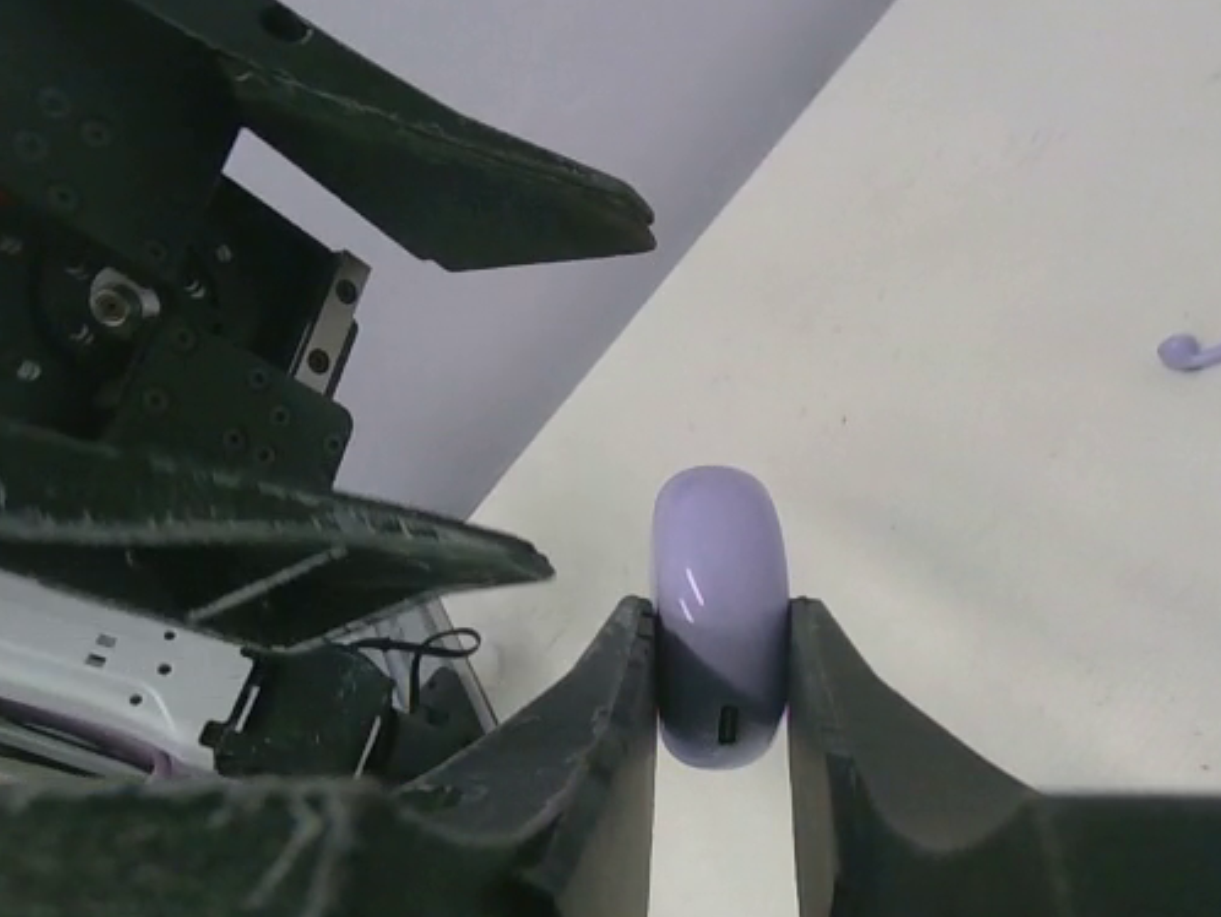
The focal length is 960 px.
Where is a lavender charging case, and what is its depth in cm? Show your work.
Pixel: (722, 574)
Opposite edges: (719, 467), (719, 768)
Size in pixels = 768 - 467 = 301 px
True size: about 4.7 cm
Distance = focal length * true size / size in pixels = 960 * 4.7 / 301 = 15.0 cm
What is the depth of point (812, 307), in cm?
60.8
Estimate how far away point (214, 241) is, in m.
0.22
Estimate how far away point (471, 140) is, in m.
0.19
